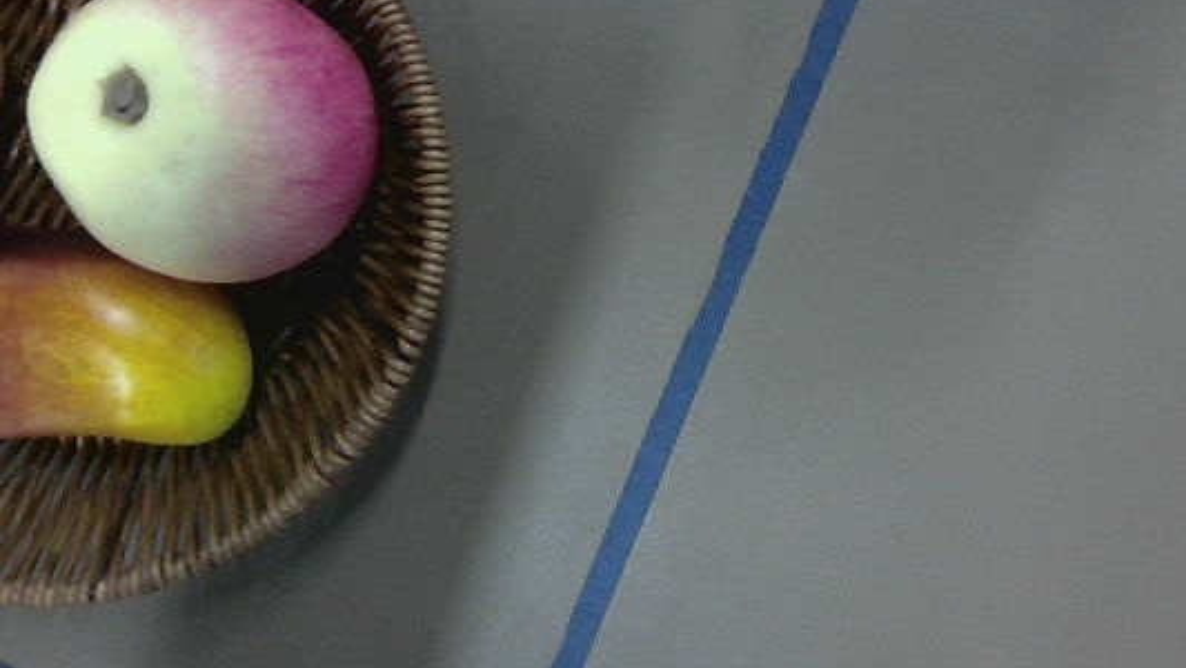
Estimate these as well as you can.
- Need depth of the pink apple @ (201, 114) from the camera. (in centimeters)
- Maybe 23.9 centimeters.
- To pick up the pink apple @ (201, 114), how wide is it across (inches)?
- 3.2 inches
